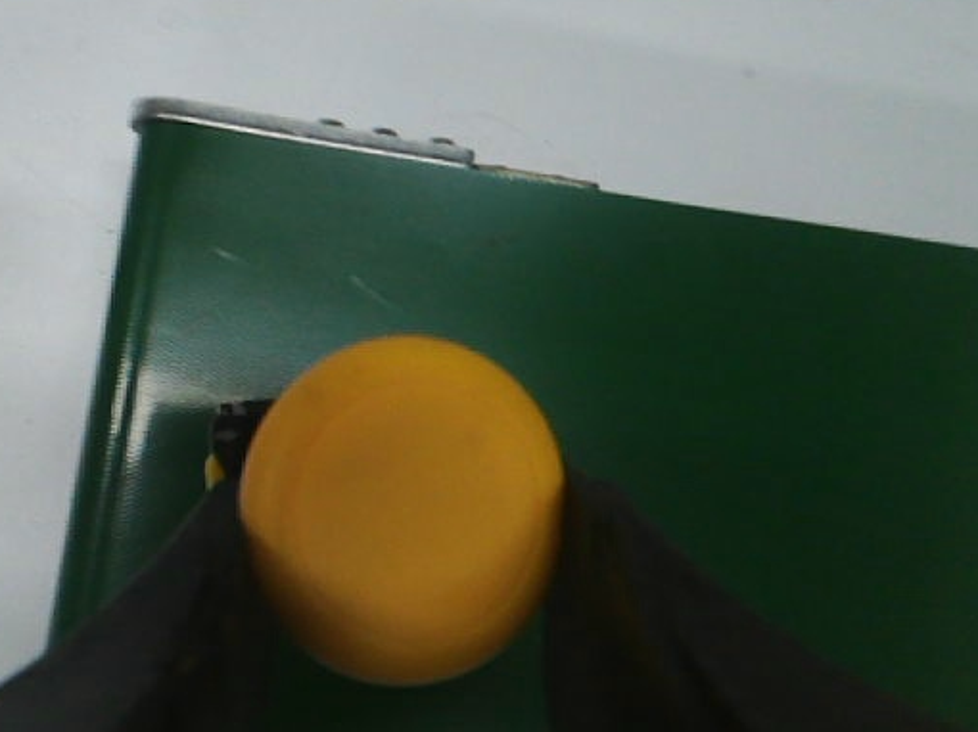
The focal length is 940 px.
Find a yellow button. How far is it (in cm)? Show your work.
Location: (405, 480)
Opposite edges: (364, 344), (450, 676)
Apparent size = √((450 − 364)² + (676 − 344)²) = 343 px
Actual size ≈ 4.1 cm
Distance = focal length × actual size / apparent size = 940 × 4.1 / 343 = 11.2 cm
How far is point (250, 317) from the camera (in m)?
0.214
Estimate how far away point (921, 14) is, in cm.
33.7
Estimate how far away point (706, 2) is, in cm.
32.3
